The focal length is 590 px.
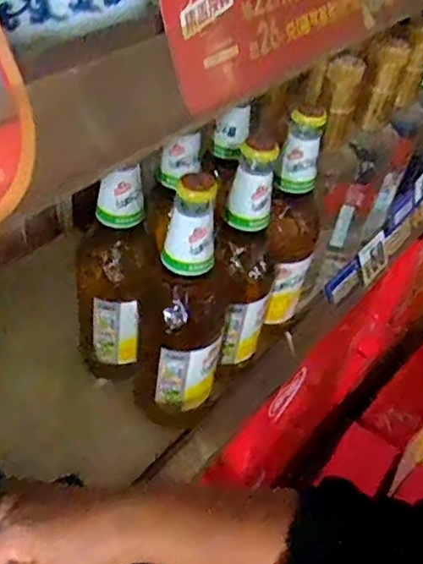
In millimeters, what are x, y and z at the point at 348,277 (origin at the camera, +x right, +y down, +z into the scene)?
(154, -3, 684)

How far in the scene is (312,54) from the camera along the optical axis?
306 millimetres

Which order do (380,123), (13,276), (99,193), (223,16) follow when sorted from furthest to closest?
(380,123) > (13,276) > (99,193) > (223,16)

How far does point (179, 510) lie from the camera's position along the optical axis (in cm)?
37.6

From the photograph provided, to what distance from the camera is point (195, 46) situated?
0.241m

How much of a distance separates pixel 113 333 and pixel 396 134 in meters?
0.382

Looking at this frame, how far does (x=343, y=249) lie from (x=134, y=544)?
46.8 cm

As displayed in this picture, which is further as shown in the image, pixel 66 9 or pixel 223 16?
pixel 223 16

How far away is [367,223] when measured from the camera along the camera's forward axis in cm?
72.2

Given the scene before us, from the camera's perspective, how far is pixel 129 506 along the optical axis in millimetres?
377

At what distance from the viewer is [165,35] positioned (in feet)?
0.755

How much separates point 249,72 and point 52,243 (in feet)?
1.109

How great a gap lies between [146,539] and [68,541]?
50mm

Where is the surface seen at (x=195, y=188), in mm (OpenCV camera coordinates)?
(-11, -62, 400)

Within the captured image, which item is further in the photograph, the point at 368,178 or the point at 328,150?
the point at 368,178

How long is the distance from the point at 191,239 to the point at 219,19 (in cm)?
18.4

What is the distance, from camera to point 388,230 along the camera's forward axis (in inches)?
30.25

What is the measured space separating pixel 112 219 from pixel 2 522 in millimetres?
232

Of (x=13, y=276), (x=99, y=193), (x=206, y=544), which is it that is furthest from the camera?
(x=13, y=276)

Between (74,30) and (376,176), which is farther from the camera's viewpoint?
(376,176)

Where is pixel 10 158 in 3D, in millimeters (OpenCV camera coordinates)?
(-62, -38, 182)

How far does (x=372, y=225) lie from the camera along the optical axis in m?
0.731

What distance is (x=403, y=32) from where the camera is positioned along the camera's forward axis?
55.7cm
